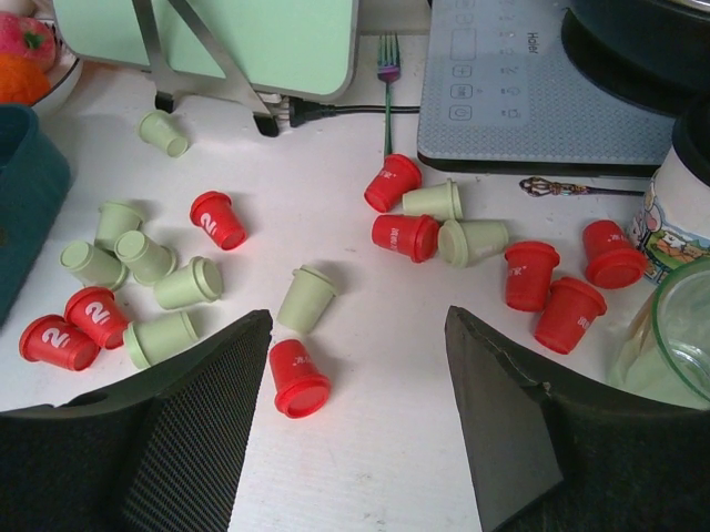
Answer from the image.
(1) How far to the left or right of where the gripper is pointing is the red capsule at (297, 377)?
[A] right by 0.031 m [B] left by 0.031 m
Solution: [B]
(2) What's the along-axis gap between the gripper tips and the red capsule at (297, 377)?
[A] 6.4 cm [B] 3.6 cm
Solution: [B]
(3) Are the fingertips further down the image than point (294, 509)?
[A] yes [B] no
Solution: [B]
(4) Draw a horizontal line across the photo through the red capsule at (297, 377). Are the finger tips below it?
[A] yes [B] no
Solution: [B]
